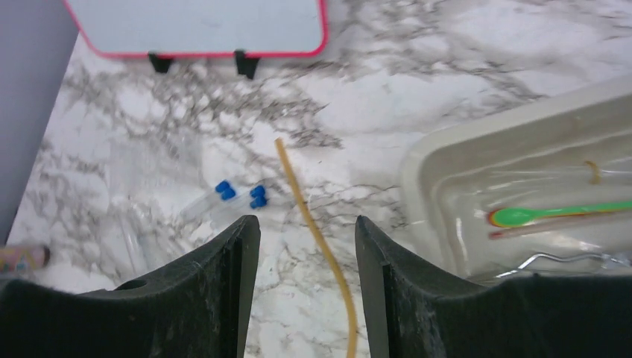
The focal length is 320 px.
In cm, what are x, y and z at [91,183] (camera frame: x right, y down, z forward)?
(-36.8, 0.5, 52.0)

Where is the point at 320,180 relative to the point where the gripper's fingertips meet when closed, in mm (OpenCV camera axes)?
(8, -20, 234)

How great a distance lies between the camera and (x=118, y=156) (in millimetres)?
505

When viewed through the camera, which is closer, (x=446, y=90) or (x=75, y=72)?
(x=446, y=90)

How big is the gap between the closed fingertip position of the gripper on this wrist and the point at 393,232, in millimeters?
219

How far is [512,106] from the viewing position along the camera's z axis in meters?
0.321

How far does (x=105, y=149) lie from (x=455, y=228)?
1.731ft

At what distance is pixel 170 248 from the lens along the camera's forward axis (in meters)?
0.449

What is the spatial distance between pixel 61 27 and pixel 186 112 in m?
0.362

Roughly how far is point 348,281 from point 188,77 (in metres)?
0.365

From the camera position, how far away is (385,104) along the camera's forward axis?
1.199ft

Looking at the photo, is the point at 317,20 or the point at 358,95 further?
the point at 358,95

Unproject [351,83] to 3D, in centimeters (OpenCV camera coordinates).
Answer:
(4.0, -11.6, 38.3)

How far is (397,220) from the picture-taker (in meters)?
0.347

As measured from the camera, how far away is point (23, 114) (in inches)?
22.88

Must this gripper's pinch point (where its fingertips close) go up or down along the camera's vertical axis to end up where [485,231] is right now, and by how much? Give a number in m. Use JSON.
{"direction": "down", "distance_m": 0.030}

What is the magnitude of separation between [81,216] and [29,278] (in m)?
0.157

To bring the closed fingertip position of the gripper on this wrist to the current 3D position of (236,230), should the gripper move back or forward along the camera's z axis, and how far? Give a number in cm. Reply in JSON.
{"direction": "back", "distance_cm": 3.0}

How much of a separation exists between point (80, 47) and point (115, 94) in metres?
0.141

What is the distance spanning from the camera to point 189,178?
1.476 ft

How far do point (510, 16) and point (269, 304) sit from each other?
0.414 metres

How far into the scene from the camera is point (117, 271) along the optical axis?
0.479 meters

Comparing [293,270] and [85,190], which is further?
[85,190]

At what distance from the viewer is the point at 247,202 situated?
413 mm

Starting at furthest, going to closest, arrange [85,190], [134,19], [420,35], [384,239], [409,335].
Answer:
[85,190] → [134,19] → [420,35] → [384,239] → [409,335]

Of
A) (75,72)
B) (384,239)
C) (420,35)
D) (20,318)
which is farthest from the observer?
(75,72)

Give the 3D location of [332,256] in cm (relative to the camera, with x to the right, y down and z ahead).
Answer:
(1.6, 8.5, 36.7)
